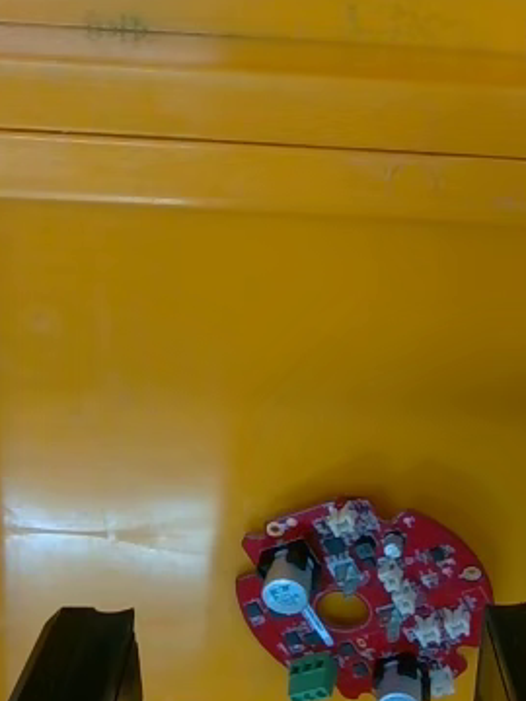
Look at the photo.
Comparing how far the point at (4, 376) and the point at (281, 207) are from the camera, the farther is the point at (4, 376).
The distance between the camera and the point at (458, 57) comes out to 8.3 inches.
The camera sees the point at (172, 684) at a depth of 12.5 inches.
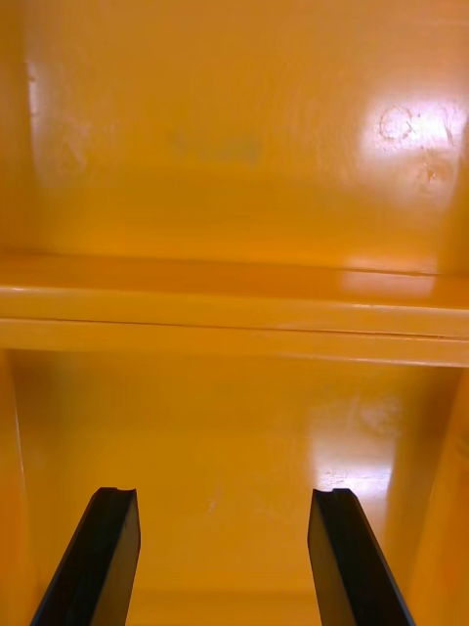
Comparing how far the point at (204, 343) and the point at (216, 427) are from the camera, the farther is the point at (216, 427).
The distance between the camera and the point at (157, 62) comes out to 8.0 inches.
The camera sees the point at (63, 474) at a depth of 10.7 inches.
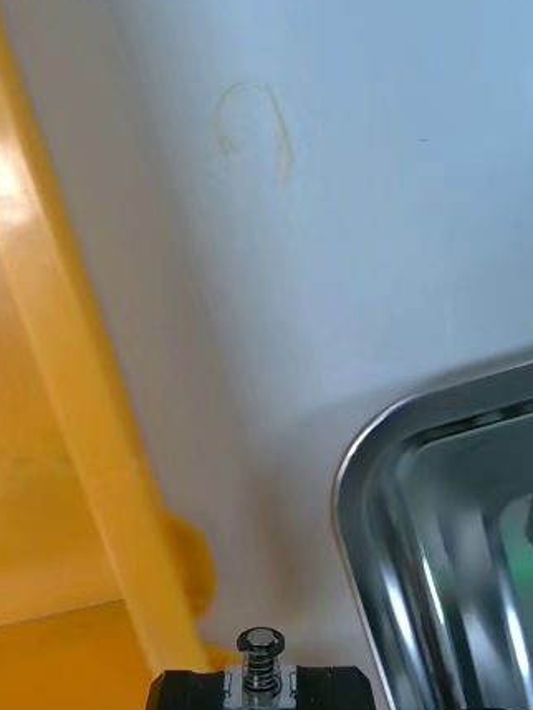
Comparing how far the point at (522, 709) and the point at (136, 47) are from the camera, the farther is the point at (522, 709).
The distance between the camera and the point at (345, 33) comes out to 8.1 inches.
The camera sees the point at (447, 581) at a depth of 9.5 inches.
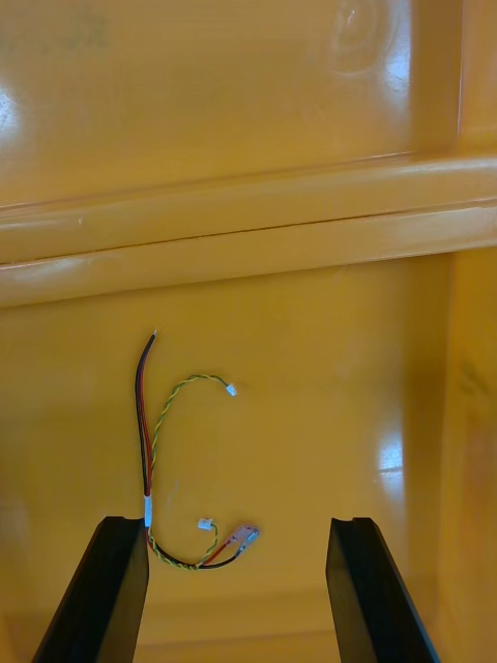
Comparing how far the point at (204, 551) and the point at (290, 159) are from the camera, the farther is the point at (204, 551).
The distance between the camera and the point at (282, 402) comes out to 9.1 inches.
The camera sees the point at (74, 305) at a depth of 8.3 inches.
